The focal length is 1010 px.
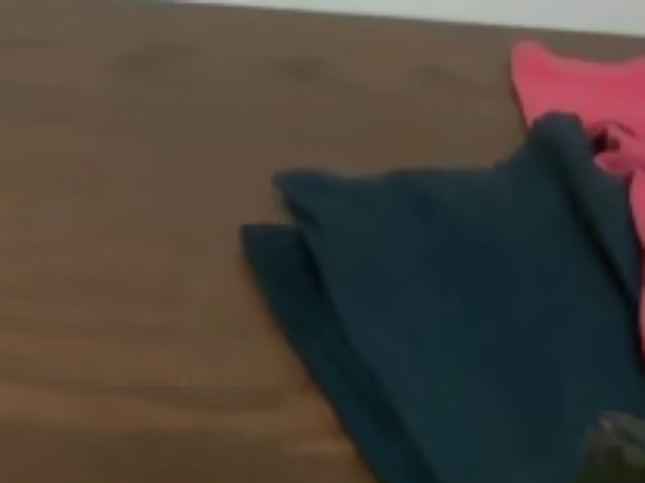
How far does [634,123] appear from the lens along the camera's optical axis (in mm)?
505

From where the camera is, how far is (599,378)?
0.368 m

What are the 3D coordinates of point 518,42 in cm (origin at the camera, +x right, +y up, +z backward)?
(10.7, 11.5, -61.0)

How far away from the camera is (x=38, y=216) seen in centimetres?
39.6

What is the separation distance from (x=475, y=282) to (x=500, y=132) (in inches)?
5.85

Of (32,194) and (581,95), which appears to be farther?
(581,95)

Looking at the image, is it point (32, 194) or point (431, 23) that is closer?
point (32, 194)

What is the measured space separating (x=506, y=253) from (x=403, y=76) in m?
0.173

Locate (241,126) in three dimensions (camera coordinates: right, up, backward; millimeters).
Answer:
(-39, 54, -480)

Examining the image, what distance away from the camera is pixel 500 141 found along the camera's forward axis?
1.674 feet

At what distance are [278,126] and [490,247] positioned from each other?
12.7 cm

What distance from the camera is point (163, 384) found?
33.9cm

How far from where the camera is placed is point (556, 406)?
354 millimetres

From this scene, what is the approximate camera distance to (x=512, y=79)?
22.29 inches

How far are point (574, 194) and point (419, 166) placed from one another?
2.81 inches

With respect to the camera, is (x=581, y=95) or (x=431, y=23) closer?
(x=581, y=95)

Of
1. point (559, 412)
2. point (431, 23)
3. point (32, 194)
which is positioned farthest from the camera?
point (431, 23)

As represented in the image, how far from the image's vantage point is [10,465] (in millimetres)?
299

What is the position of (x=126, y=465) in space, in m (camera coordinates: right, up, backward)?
(-0.060, -0.068, -0.309)

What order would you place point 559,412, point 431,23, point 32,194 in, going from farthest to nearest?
point 431,23 > point 32,194 > point 559,412

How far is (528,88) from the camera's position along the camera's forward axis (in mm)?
543

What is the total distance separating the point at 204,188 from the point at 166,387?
0.390 feet

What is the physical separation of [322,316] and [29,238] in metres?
0.115
